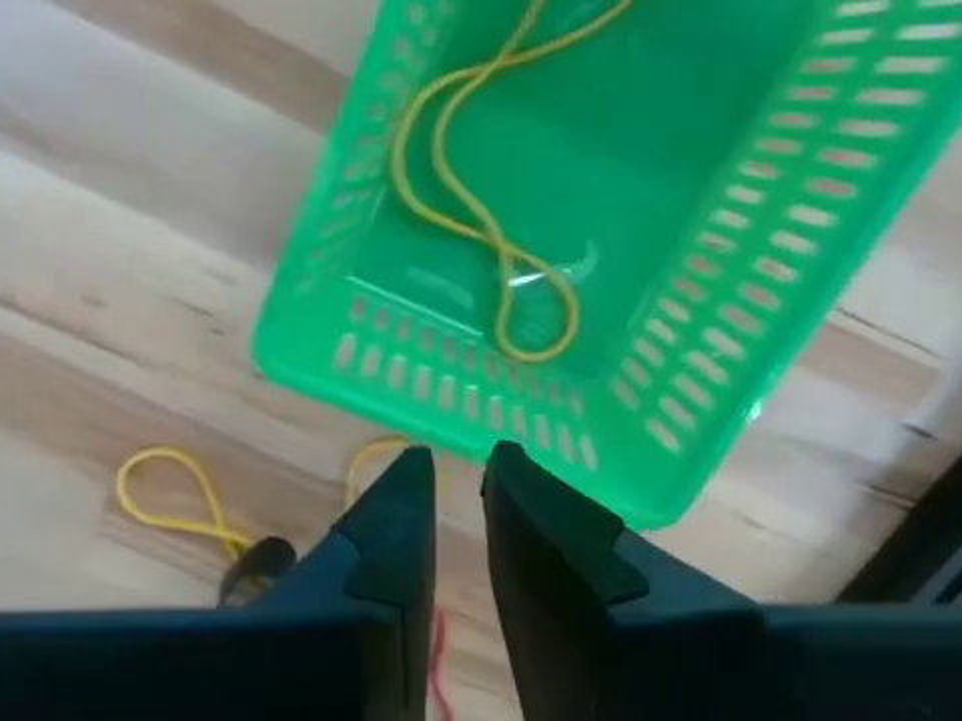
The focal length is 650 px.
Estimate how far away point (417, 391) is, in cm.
16.1
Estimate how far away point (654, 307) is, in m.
0.194
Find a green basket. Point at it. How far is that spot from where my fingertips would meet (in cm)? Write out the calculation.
Where the fingertips would meet: at (468, 472), depth ≈ 10.9 cm
Green basket: at (694, 381), depth ≈ 16.8 cm
Forward = object depth − fingertip depth = 16.8 − 10.9 = 5.9 cm
Right of the fingertips ≈ 6.4 cm
Down from the fingertips ≈ -1.3 cm
Total distance = √(forward² + right² + down²) = √(5.9² + 6.4² + (-1.3)²) = 8.8 cm
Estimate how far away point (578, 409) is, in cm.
19.0
